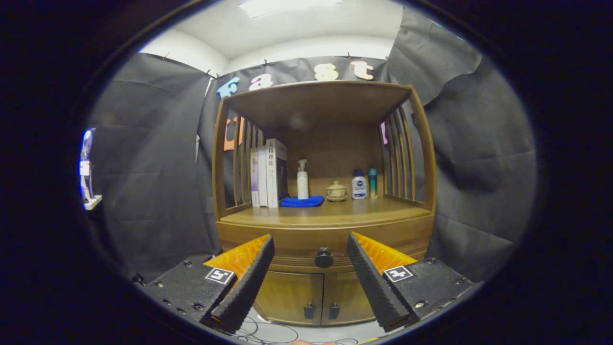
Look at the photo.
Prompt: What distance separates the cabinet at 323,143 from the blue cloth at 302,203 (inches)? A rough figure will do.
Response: 12 inches.

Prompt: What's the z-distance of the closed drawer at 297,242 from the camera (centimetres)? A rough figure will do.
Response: 30 centimetres.

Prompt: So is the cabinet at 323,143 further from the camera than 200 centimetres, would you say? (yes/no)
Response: No.

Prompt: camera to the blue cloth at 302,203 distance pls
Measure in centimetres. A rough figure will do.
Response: 51 centimetres.

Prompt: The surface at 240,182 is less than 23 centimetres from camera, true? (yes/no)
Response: No.

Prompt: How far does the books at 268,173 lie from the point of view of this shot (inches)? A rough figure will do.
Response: 20 inches.

